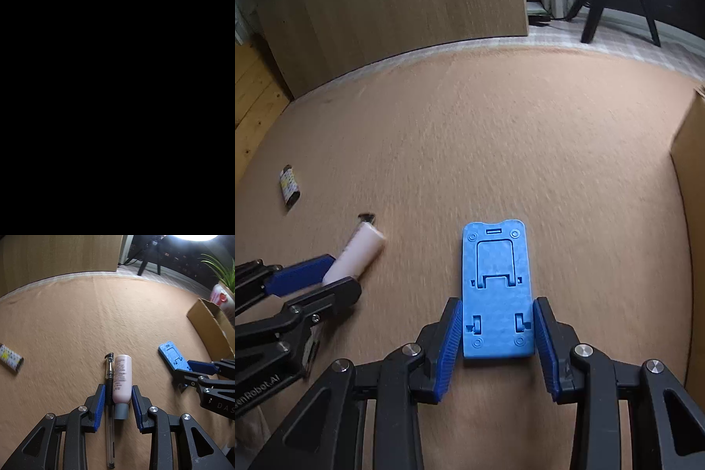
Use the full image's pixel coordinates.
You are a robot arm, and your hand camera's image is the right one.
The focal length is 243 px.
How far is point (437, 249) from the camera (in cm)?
15.0
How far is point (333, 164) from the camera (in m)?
0.20
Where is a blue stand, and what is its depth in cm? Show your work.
Pixel: (496, 276)
Endpoints: (462, 291), (531, 288)
Apparent span = sqrt((531 - 462)^2 + (291 - 288)^2) = 69 px
True span ≈ 3.6 cm
Depth = focal length * true span / apparent span = 243 * 3.6 / 69 = 12.7 cm
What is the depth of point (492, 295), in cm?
12.0
